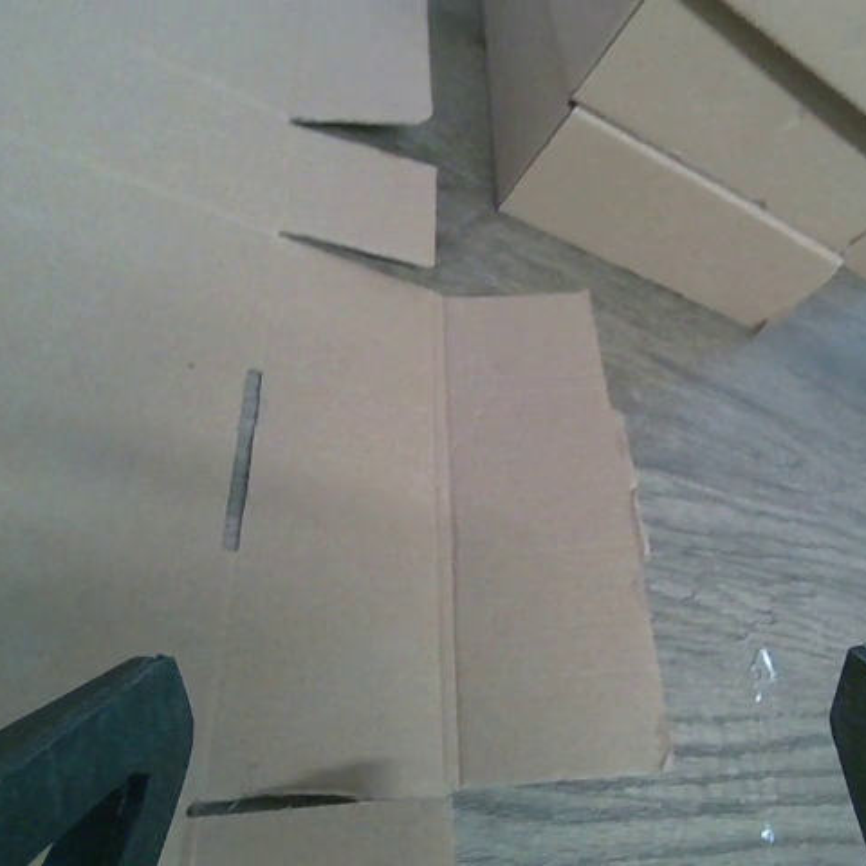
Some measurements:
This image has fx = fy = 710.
Lateral avoidance of the box seen at (421, 626): which direction should the gripper move?
right
Right or left: which way would the cardboard seen at (601, 190) need to move to be horizontally centred in the frame?
left
does moving the cardboard seen at (601, 190) to the box seen at (421, 626) mean bringing it closer to the camera or farther from the camera?
closer
On screen, relative to the box seen at (421, 626), is the cardboard seen at (601, 190) up or down?
up
